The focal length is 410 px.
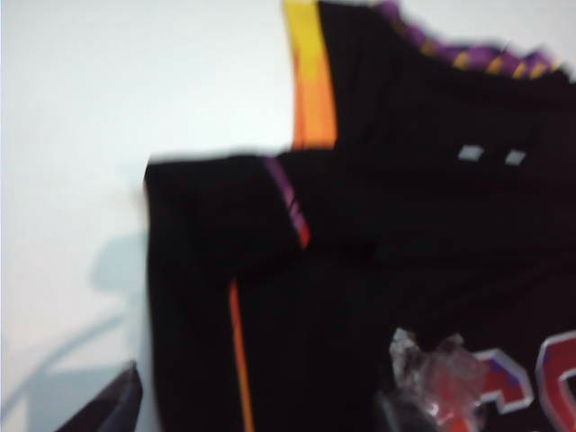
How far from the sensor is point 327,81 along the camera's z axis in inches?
10.66

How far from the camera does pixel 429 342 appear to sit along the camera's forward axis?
23.1 centimetres

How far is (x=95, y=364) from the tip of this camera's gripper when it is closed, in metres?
0.11

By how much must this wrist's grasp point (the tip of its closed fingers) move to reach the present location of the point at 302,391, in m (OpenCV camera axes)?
(0.013, 0.048, 0.107)

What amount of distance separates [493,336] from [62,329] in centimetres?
23.0

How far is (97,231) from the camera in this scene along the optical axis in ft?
0.62

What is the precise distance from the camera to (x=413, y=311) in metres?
0.23

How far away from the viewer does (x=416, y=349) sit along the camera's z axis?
22.7 centimetres

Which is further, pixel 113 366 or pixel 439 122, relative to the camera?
pixel 439 122

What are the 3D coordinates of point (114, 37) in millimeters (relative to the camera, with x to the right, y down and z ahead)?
(-98, -98, 223)

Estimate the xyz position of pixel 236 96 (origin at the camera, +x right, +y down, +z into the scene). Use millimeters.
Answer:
(-35, -71, 240)

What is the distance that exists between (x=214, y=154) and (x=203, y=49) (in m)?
0.07

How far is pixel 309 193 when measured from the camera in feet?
0.76

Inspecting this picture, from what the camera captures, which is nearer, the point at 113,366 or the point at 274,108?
the point at 113,366

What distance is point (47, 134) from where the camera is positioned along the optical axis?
0.19 m

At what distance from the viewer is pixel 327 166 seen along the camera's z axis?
24.5 centimetres

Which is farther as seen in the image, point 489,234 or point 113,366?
point 489,234

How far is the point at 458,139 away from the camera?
297mm

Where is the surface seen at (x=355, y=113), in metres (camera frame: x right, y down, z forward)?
(0.040, -0.069, 0.273)

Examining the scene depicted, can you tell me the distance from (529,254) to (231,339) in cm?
20.6

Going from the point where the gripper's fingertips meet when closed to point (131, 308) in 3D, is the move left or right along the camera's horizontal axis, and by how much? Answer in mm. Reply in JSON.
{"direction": "left", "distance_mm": 65}

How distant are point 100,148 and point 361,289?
0.15 meters

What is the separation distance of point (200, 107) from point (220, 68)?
0.03 meters

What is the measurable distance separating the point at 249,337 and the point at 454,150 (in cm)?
19.3

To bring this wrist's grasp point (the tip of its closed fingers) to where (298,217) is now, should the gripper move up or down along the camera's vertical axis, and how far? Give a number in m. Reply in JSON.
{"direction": "up", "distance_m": 0.038}
